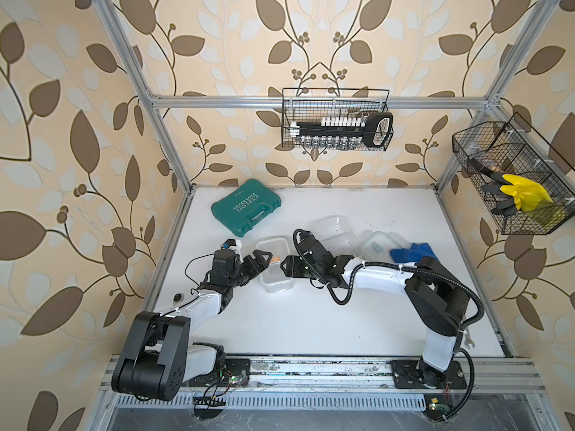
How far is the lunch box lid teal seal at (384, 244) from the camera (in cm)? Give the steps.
True span: about 19.7 cm
Edge pixels: (358, 244), (410, 244)
Span in pixels = 410 - 358 = 52 px
Focal length: about 260 px
Distance = focal length * true span / span in pixels = 260 * 19.7 / 52 = 98.5 cm
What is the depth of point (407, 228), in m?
1.088
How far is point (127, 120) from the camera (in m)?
0.850
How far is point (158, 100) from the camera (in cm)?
92.5
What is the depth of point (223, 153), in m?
1.126
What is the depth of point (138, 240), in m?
0.911
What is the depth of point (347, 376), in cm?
75.7
